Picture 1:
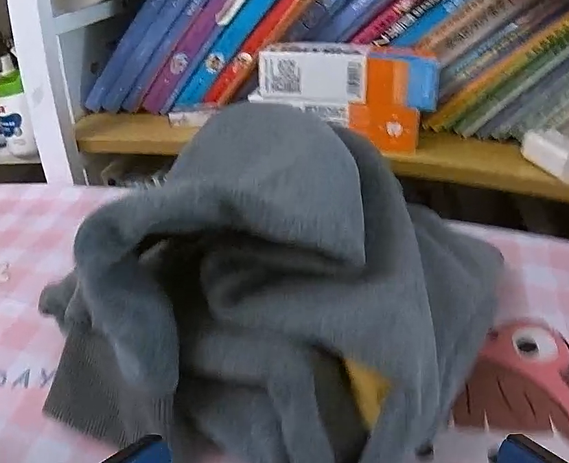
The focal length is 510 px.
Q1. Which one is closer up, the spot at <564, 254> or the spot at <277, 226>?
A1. The spot at <277, 226>.

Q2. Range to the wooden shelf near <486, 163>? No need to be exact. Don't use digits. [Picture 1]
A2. Sixteen inches.

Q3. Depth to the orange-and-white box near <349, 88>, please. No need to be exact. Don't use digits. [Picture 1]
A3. Sixteen inches.

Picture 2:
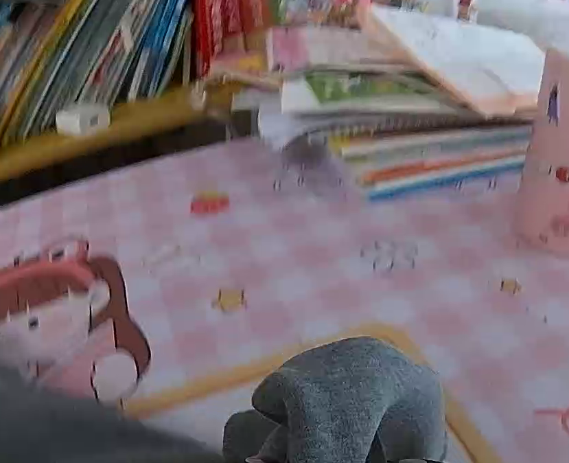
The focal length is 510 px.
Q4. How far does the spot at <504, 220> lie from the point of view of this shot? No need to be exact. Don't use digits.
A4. Seventeen inches.

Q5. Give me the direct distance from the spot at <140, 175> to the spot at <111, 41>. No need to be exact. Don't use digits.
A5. Seven inches.

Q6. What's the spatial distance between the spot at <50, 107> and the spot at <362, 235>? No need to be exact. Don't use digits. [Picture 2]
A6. Sixteen inches.

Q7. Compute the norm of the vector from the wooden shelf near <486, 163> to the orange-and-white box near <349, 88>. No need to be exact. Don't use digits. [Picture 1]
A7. Five inches.

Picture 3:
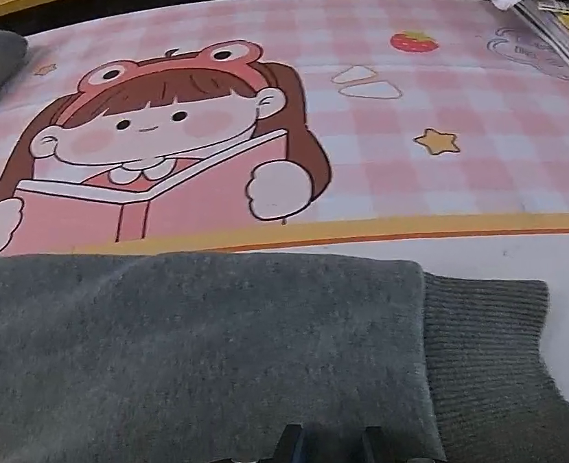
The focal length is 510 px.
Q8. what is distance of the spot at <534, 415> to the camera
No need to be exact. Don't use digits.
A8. Six inches.

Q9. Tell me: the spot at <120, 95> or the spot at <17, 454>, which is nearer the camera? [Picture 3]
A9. The spot at <17, 454>.

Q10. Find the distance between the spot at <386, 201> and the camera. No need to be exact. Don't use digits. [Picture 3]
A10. Ten inches.

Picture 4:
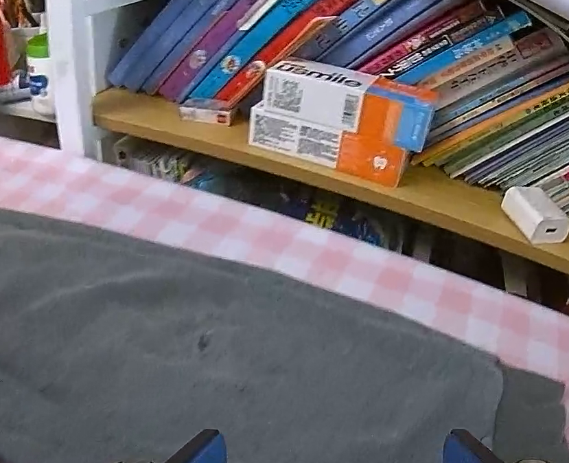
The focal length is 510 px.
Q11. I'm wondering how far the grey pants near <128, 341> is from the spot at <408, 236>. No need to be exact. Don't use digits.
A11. Fourteen inches.

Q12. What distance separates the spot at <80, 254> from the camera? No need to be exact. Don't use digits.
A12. Fifteen inches.

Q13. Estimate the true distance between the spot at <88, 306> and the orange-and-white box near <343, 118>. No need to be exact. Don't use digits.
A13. Ten inches.

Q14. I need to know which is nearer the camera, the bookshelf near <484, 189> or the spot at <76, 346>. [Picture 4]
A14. The spot at <76, 346>.

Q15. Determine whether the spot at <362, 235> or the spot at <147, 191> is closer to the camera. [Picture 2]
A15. The spot at <362, 235>.

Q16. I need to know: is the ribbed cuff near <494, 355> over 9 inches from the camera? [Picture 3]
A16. No.

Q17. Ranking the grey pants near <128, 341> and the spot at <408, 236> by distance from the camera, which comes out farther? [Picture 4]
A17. The spot at <408, 236>.

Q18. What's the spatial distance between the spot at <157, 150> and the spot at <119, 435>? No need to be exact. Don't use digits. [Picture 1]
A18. Twelve inches.

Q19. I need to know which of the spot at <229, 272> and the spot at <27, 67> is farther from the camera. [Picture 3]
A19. The spot at <27, 67>.

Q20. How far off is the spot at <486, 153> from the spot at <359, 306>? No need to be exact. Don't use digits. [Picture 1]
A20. Twelve inches.

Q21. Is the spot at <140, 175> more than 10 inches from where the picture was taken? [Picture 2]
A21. Yes.

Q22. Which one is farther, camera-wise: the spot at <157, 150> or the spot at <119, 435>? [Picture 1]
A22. The spot at <157, 150>.

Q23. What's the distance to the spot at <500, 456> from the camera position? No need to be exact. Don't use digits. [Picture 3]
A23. Five inches.

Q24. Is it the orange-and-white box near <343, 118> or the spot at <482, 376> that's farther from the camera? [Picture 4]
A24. The orange-and-white box near <343, 118>.

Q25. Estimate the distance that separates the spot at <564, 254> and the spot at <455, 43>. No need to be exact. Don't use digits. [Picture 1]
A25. Eight inches.

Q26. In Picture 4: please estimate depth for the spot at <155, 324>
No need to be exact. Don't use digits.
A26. Thirteen inches.

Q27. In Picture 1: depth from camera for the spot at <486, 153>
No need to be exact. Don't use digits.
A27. Seventeen inches.

